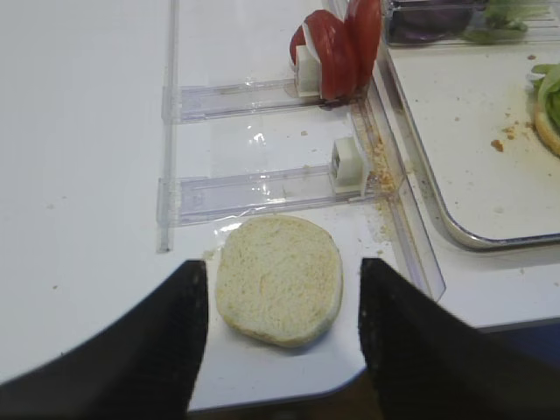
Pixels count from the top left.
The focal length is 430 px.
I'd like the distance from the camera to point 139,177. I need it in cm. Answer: About 34.0 centimetres
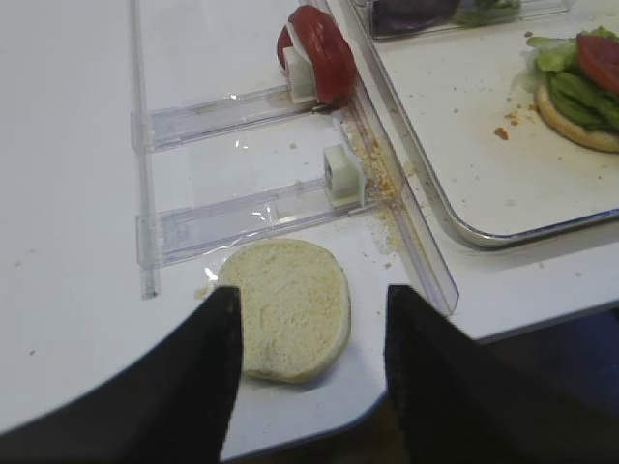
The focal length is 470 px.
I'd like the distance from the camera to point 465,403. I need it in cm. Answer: About 6.7 centimetres
